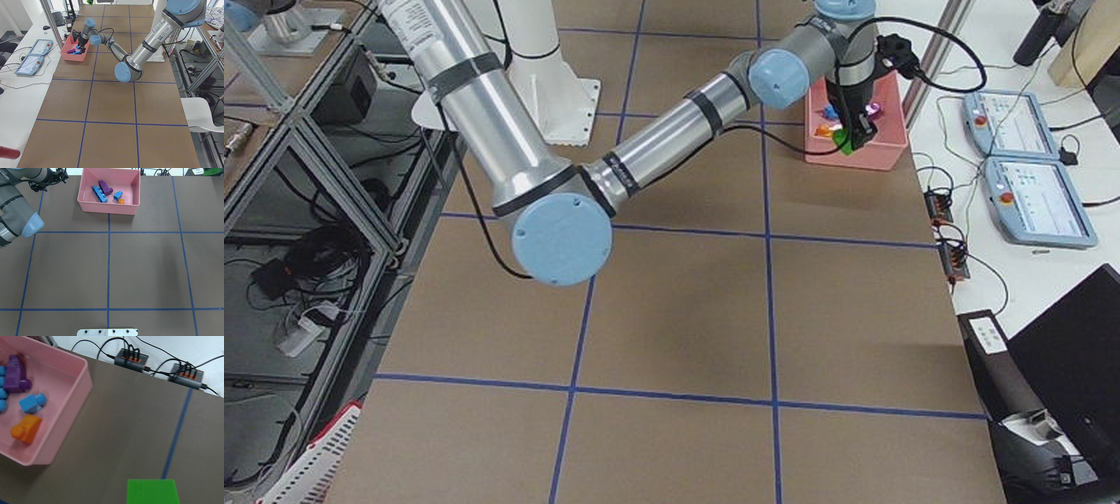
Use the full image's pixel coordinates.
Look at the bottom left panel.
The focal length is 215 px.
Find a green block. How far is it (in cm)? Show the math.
Location: (151, 501)
Opposite edges: (126, 502), (179, 502)
Size in pixels = 179 − 126 = 53 px
Actual size ≈ 3.2 cm
Depth = focal length × actual size ÷ size in pixels = 215 × 3.2 ÷ 53 = 13.0 cm
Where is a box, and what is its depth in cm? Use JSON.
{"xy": [61, 421], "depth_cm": 45.1}
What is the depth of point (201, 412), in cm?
51.6
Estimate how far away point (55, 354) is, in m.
0.50
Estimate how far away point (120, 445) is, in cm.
49.9
